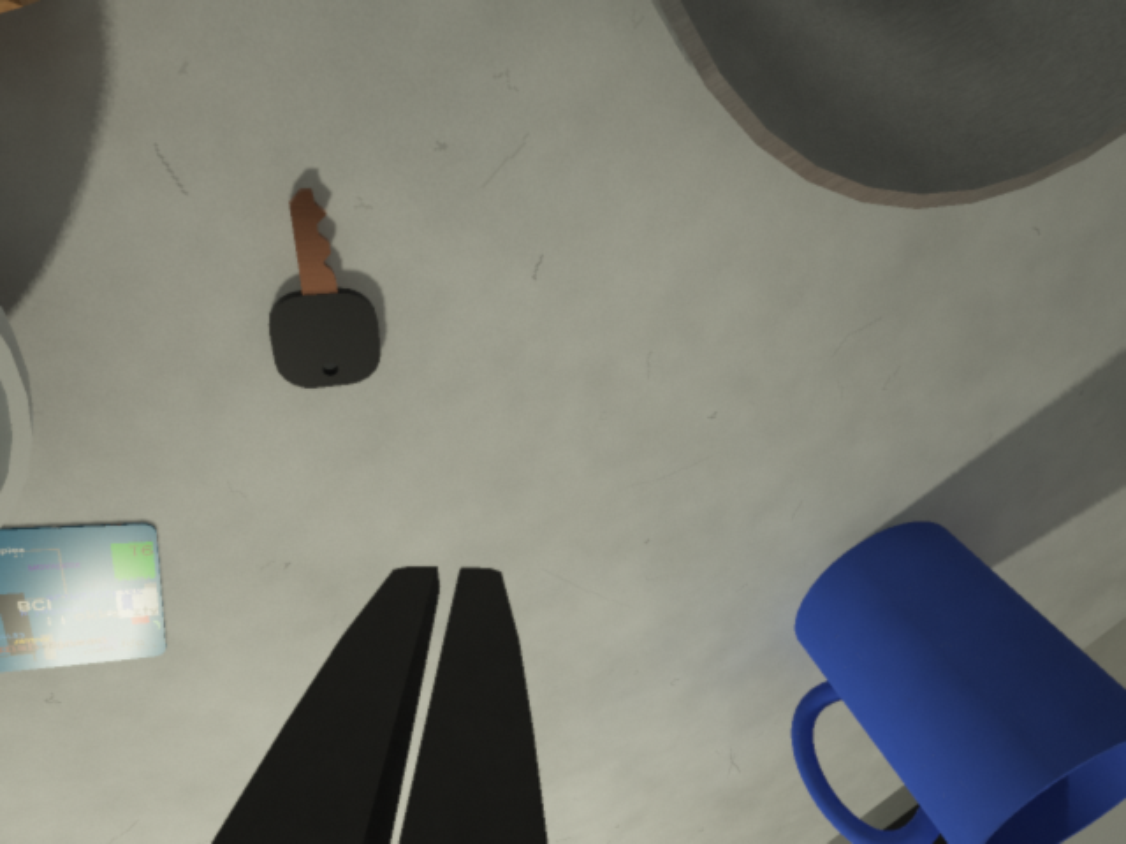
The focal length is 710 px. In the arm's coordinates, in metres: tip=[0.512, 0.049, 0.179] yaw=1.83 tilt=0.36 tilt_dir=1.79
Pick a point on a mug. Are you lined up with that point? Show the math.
Mug: pixel (957, 697)
Going straight down, the gripper lands at: (383, 341)
Gap right in the image ≈ 0.182 m
Gap up in the image ≈ -0.145 m
Image right, in the arm's axes = (cos(yaw), sin(yaw)) = (cos(1.83), sin(1.83)) = (-0.256, 0.967)
Image up, in the arm's axes = (-sin(yaw), cos(yaw)) = (-0.967, -0.256)
Move = gap right * image right + gap up * image up = 0.182 * (-0.256, 0.967) + (-0.145) * (-0.967, -0.256) = (0.094, 0.213) m
New position = tip + move = (0.512, 0.049) + (0.094, 0.213) = (0.606, 0.262) m
Distance to move = sqrt(0.094^2 + 0.213^2) = 0.233 m
Lined up (within 0.02 m)? 0.233 >= 0.02, so no
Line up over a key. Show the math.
Key: pixel (321, 313)
Going straight down, the gripper lands at: (383, 341)
Gap right in the image ≈ -0.014 m
Gap up in the image ≈ 0.012 m
Image right, in the arm's axes = (cos(yaw), sin(yaw)) = (cos(1.83), sin(1.83)) = (-0.256, 0.967)
Image up, in the arm's axes = (-sin(yaw), cos(yaw)) = (-0.967, -0.256)
Move = gap right * image right + gap up * image up = -0.014 * (-0.256, 0.967) + 0.012 * (-0.967, -0.256) = (-0.008, -0.017) m
New position = tip + move = (0.512, 0.049) + (-0.008, -0.017) = (0.504, 0.032) m
Distance to move = sqrt((-0.008)^2 + (-0.017)^2) = 0.019 m
Lined up to begin with (within 0.02 m)? 0.019 < 0.02, so yes
